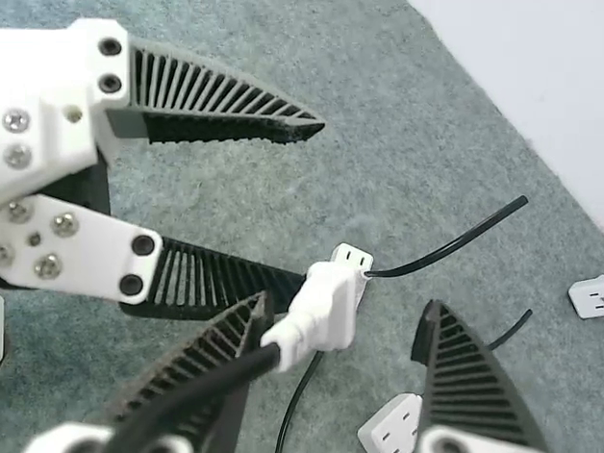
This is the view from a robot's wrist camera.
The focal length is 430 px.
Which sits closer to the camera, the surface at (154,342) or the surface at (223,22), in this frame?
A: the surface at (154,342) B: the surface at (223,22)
A
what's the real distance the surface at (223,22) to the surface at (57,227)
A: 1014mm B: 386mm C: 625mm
B
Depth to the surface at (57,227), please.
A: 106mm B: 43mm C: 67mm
A
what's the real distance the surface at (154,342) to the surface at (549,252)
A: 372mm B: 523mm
A
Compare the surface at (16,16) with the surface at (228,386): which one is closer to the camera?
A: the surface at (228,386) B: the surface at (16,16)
A
